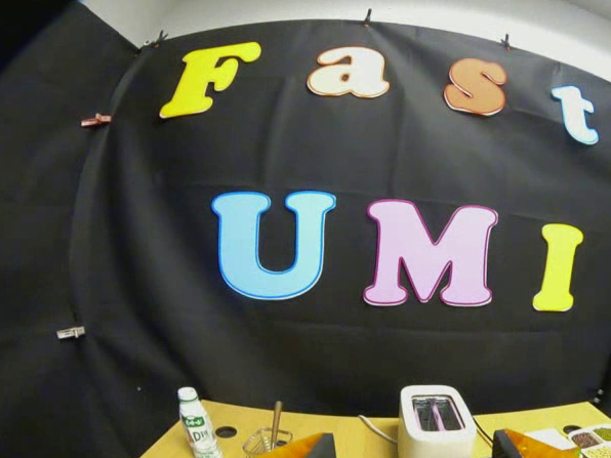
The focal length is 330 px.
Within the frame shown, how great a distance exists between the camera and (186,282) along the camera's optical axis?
0.92 meters

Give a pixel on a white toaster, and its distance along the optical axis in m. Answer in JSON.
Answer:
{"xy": [431, 433], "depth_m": 0.399}

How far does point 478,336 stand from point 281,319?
55.5cm

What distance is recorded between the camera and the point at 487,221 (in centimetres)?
80.3

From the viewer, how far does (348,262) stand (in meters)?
0.86

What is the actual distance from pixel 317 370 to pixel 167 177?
796 mm

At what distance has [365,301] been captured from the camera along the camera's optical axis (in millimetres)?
846

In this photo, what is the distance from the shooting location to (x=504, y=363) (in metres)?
0.75

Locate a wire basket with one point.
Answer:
(261, 439)

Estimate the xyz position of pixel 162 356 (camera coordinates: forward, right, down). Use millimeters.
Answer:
(911, -487, 403)

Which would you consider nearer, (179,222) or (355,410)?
(355,410)

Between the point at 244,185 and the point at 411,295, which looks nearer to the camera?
the point at 411,295

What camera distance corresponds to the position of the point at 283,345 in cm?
87.5

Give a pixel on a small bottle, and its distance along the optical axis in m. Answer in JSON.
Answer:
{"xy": [197, 427], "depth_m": 0.506}

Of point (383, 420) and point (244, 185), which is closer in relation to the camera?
point (383, 420)

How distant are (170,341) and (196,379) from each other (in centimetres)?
15.0

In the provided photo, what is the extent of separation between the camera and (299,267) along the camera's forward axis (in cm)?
87.9

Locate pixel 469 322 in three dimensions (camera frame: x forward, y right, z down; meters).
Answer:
(0.789, 0.437, 0.286)

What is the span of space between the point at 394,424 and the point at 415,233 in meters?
0.56

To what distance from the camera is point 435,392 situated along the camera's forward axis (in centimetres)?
54.6
